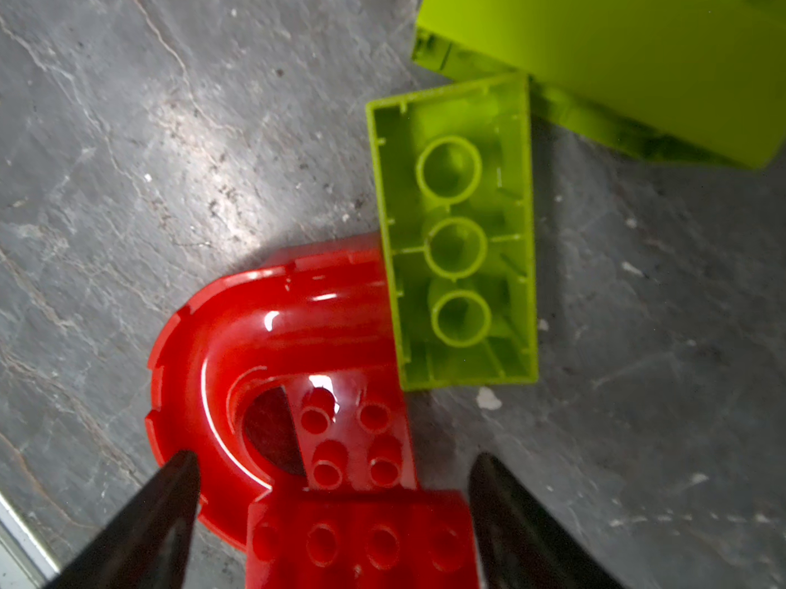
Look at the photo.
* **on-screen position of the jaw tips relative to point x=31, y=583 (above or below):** above
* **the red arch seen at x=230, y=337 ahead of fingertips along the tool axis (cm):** 2.5
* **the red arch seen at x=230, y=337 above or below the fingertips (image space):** above
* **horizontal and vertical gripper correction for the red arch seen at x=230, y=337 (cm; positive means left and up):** (3.0, 1.9)
